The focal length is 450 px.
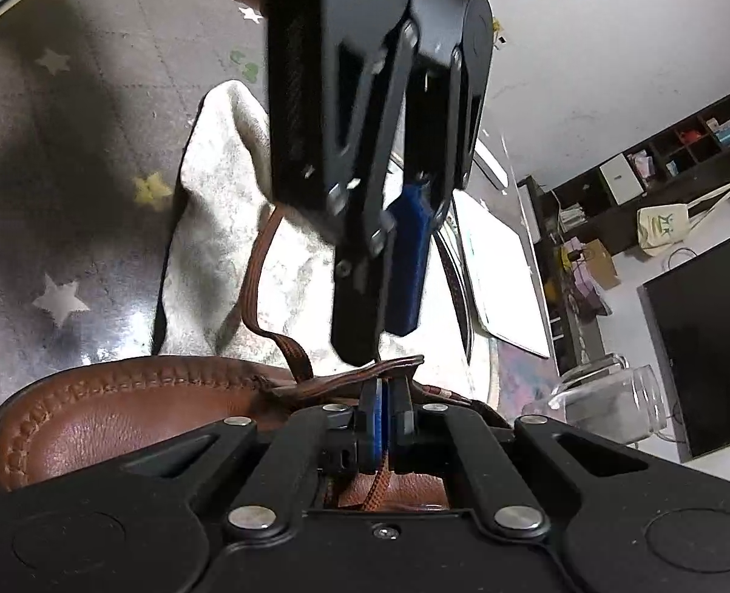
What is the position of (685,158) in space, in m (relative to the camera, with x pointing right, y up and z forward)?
(1.787, 0.755, 1.980)

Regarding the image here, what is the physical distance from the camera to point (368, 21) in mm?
95

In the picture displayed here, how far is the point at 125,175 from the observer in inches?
8.59

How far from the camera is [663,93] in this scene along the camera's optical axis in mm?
1922

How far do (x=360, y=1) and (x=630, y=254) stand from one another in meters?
2.778

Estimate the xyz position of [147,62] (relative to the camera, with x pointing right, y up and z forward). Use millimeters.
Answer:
(-149, 155, 251)

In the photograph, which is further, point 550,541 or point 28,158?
point 28,158

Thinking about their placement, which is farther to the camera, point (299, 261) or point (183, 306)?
point (299, 261)

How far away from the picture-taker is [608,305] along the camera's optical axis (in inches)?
91.10

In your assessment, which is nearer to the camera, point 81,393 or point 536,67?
point 81,393

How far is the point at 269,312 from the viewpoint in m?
0.248

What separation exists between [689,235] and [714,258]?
0.229 meters

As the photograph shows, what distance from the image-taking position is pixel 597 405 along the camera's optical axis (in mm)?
383

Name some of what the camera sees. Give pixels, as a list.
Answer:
- lace (377,485)

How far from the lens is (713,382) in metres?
1.704

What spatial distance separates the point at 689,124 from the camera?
2.007 meters

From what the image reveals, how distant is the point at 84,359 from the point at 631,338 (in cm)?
256.8

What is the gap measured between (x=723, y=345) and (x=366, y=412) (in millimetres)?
2413
